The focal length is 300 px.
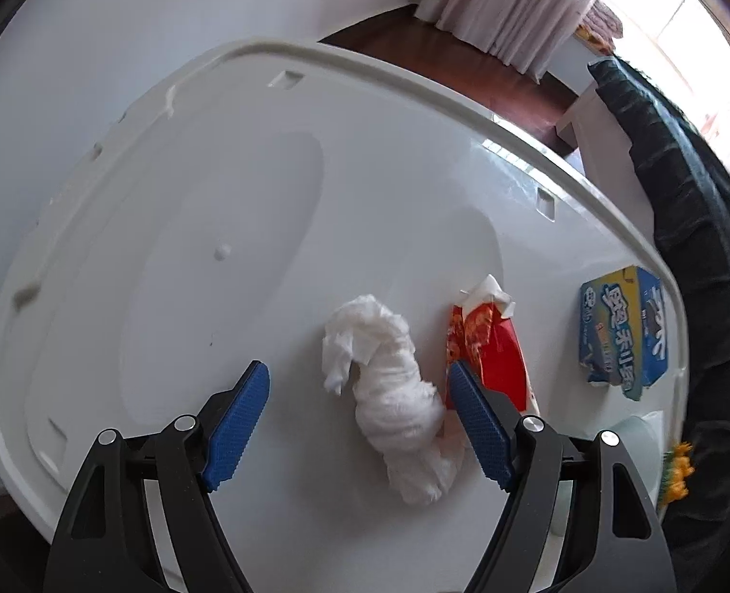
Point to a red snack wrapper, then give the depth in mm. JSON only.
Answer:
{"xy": [497, 354], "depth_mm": 118}

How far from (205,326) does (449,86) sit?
1.258 meters

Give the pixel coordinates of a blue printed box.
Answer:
[622, 334]

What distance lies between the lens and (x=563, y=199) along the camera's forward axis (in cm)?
21.3

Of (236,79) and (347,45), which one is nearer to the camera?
(236,79)

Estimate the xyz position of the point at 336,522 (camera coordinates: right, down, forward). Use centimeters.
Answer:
(-1.2, 10.3, 10.6)

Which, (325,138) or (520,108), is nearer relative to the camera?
(325,138)

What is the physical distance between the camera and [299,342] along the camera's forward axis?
130 mm

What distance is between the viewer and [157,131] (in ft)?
0.476

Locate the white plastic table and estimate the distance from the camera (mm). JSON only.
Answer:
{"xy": [261, 181], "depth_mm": 151}

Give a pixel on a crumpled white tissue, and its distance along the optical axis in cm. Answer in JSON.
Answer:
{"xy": [397, 402], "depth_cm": 10.3}

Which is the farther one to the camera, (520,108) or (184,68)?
(520,108)

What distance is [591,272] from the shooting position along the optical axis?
19.3 cm

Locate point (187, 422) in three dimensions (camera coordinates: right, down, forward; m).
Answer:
(-0.051, 0.037, 0.069)

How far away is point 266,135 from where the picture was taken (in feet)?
0.533

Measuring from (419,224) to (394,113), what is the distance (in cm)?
10.4

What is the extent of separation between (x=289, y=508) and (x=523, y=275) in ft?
0.609

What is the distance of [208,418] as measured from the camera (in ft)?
0.245

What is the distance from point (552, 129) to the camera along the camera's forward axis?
104.1cm

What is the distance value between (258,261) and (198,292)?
1.33 inches

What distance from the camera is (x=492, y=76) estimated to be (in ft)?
3.580
